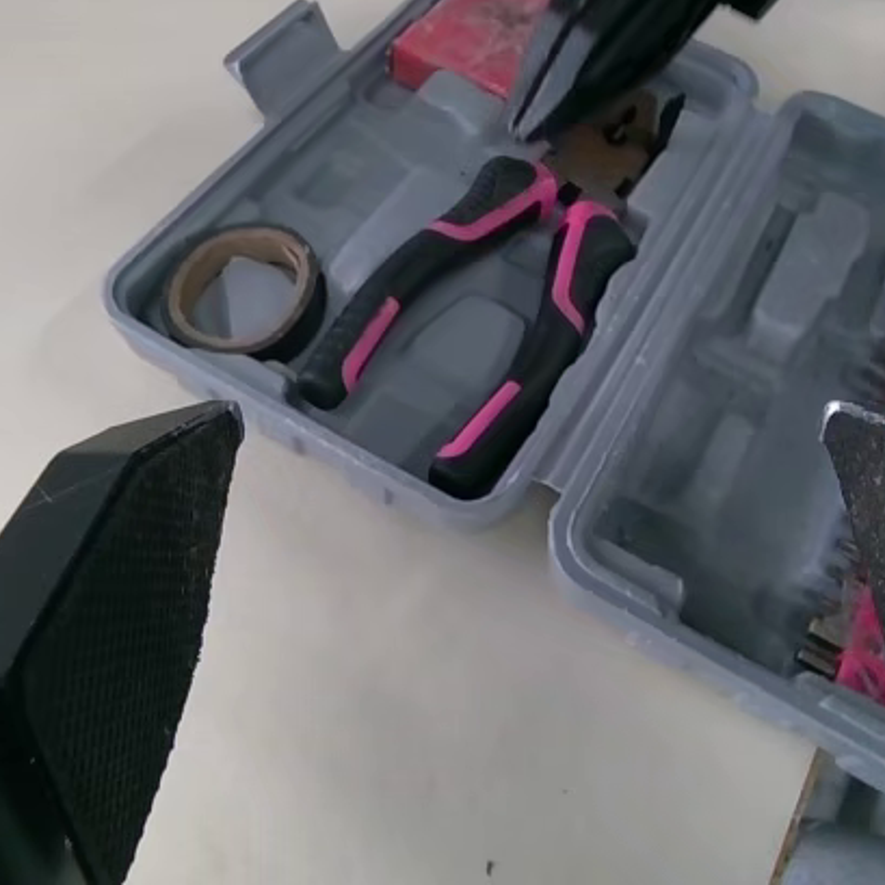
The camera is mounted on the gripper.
Would you be wrong to say the tape roll is in neither the centre nor the right of the picture? -> No
Which half of the photo would you search to find the tape roll, right or left? -> Left
